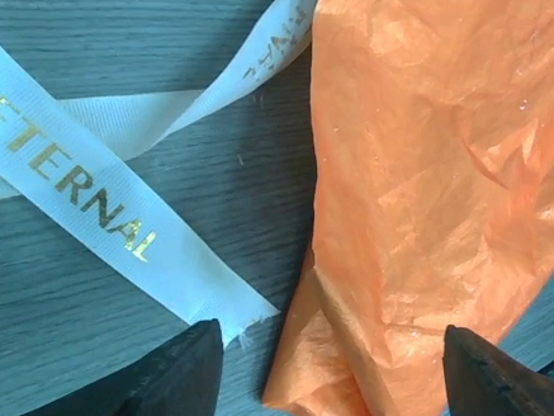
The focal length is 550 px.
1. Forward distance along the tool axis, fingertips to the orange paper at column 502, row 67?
roughly 0.114 m
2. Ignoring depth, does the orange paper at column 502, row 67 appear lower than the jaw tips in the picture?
no
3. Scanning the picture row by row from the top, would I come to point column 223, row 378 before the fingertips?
no
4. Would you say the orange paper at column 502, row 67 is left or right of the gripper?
right
